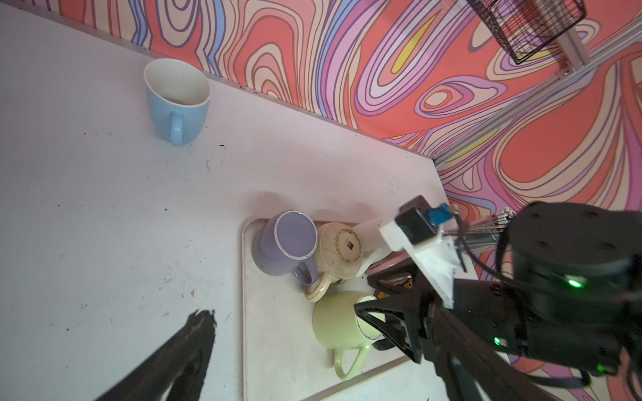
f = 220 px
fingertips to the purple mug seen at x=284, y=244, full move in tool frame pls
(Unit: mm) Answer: left 52 / down 113 / forward 198
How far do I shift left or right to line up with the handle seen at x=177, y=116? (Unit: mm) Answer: left 197
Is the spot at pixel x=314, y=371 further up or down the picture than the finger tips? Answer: down
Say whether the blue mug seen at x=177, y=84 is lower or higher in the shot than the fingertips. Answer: higher
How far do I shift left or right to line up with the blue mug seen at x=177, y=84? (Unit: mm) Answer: left 223
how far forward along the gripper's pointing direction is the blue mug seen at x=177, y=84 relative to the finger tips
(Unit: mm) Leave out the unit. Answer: 328
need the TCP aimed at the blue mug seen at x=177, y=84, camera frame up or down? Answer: up
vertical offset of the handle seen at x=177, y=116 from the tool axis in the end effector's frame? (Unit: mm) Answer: up 42
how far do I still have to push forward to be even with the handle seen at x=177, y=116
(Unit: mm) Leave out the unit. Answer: 265
